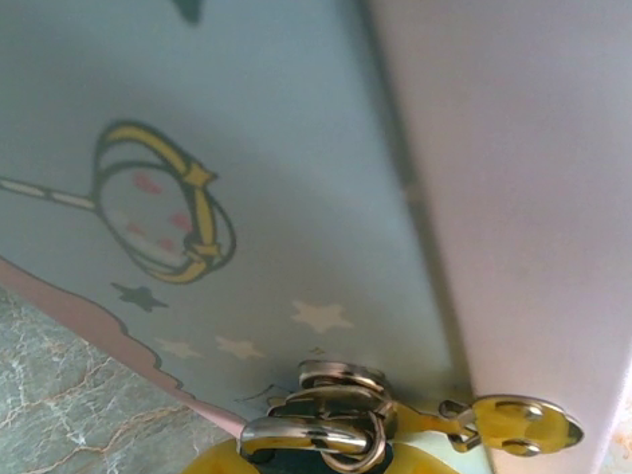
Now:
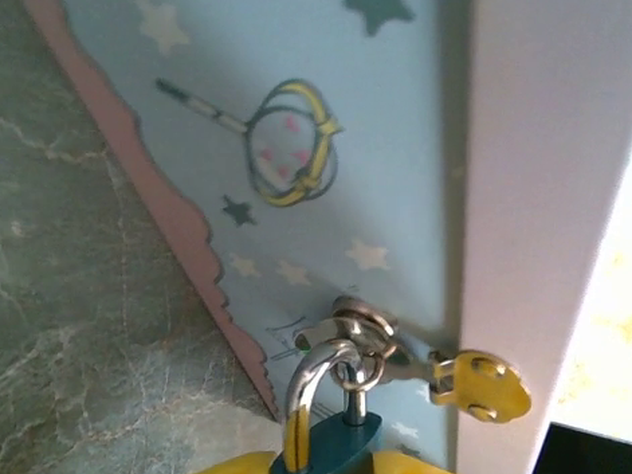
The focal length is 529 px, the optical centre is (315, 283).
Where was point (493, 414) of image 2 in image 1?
moved
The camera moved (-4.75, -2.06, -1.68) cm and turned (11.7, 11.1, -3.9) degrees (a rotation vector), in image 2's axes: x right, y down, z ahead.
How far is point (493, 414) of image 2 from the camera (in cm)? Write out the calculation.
In image 1: it moved, so can't triangulate
Depth by eye ≈ 8.3 cm
